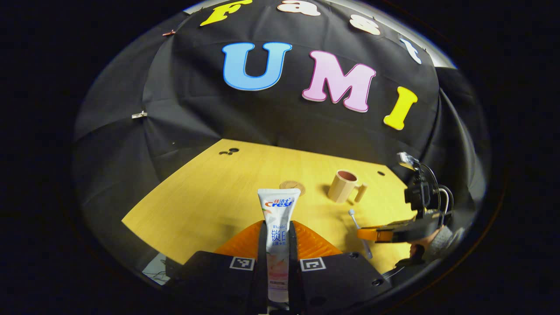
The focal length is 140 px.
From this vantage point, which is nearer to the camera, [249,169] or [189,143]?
[249,169]

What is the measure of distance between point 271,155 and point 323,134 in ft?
0.999

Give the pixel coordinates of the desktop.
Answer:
(210, 205)

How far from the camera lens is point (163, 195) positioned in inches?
13.22

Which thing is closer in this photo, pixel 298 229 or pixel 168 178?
pixel 298 229

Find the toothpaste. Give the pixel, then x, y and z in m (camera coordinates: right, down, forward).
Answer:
(278, 218), at (-0.001, 0.065, 0.128)

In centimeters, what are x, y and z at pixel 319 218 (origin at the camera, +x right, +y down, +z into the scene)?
(12.0, 19.4, 37.6)

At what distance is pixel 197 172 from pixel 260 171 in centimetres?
26.6

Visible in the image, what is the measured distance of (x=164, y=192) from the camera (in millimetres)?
350

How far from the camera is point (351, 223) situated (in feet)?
1.190

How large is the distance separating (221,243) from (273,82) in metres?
0.715

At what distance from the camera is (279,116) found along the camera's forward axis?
681 millimetres

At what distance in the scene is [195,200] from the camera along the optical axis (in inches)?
14.33

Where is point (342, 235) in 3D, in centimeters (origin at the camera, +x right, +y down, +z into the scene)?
(17.8, 23.8, 31.3)

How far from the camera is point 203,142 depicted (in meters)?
0.763

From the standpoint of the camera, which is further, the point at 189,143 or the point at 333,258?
the point at 189,143

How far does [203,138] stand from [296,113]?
1.844 ft

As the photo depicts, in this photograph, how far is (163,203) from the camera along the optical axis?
0.309m

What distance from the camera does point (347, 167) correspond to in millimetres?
697
